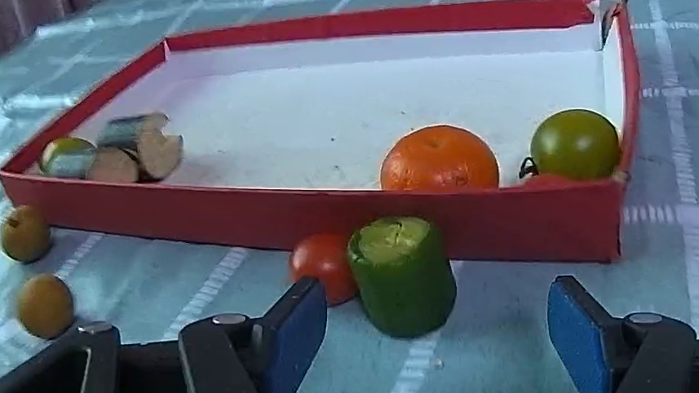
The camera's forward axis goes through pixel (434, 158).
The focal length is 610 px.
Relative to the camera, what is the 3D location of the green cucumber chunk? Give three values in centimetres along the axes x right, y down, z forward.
(-1.0, 4.1, 18.5)

